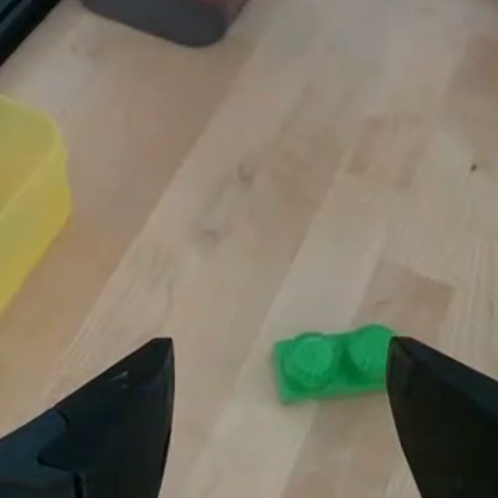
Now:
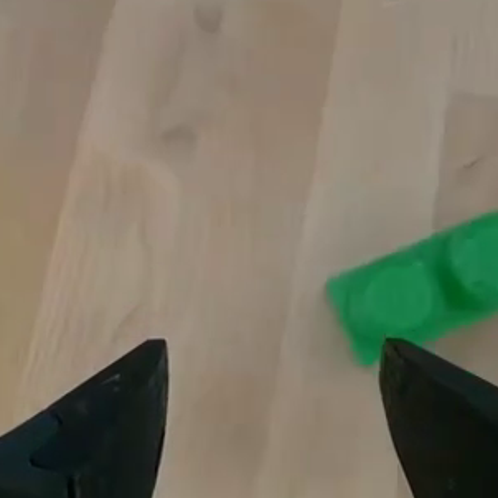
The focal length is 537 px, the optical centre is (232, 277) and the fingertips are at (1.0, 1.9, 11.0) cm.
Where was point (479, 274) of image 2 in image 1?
[364, 358]
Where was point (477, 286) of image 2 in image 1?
[362, 365]
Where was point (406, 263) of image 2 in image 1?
[324, 338]
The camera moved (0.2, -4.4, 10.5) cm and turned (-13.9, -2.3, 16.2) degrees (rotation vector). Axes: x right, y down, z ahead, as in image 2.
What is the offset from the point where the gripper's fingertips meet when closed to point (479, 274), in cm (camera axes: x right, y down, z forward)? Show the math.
In image 1: (364, 358)
Lens distortion: small
With the camera's turn undone = (364, 358) rotated by (13.9, 2.3, -16.2) degrees = (386, 185)
Shift in x = 386 - 479 = -93 px
Pixels from centre = 386 - 232 = 154 px
Depth = (focal length · move right - pixels from centre · move ahead) / shift = (537 · 0.2 - 154 · 10.5) / (-93) = (107.4 - 1617) / (-93) = -1509.6 / (-93) = 16.2 cm
Right of the camera = (x - centre x) · depth / focal length = (479 - 232) · 16.2 / 537 = 7.5 cm
Down from the camera = (y - centre y) · depth / focal length = (274 - 277) · 16.2 / 537 = -0.1 cm
Offset = (right, down, depth) - fingertips = (7.5, -0.1, 16.2) - (1.0, 1.9, 11.0) = (6.5, -2.0, 5.2) cm
Between the fingers? no
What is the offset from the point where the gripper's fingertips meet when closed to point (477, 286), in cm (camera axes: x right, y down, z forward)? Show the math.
In image 1: (362, 365)
Lens distortion: small
With the camera's turn undone = (362, 365) rotated by (13.9, 2.3, -16.2) degrees = (386, 193)
Shift in y = 193 - 286 = -93 px
Pixels from centre = 193 - 277 = -84 px
Depth = (focal length · move down - pixels from centre · move ahead) / shift = (537 · (-4.4) - (-84) · 10.5) / (-93) = (-2362.8 - (-882)) / (-93) = -1480.8 / (-93) = 15.9 cm
Right of the camera = (x - centre x) · depth / focal length = (477 - 232) · 15.9 / 537 = 7.3 cm
Down from the camera = (y - centre y) · depth / focal length = (286 - 277) · 15.9 / 537 = 0.3 cm
Offset = (right, down, depth) - fingertips = (7.3, 0.3, 15.9) - (1.0, 1.9, 11.0) = (6.3, -1.6, 4.9) cm
Between the fingers? no
